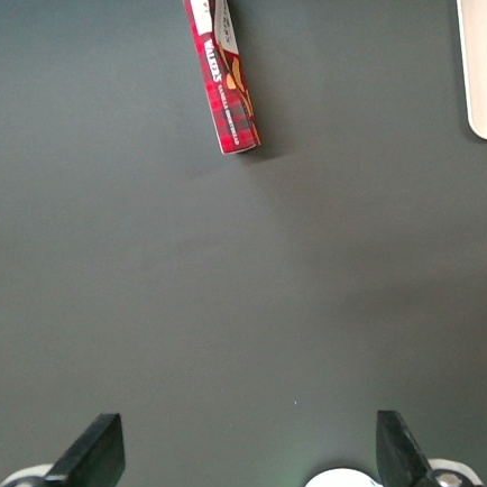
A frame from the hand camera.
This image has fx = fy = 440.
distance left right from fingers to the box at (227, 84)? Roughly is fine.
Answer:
left 44 mm
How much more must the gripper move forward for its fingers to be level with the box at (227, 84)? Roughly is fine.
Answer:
approx. 371 mm
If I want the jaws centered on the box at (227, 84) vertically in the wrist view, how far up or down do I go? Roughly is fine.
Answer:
up 211 mm
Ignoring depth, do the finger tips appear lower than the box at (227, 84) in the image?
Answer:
yes
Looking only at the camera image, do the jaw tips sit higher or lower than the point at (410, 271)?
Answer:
lower
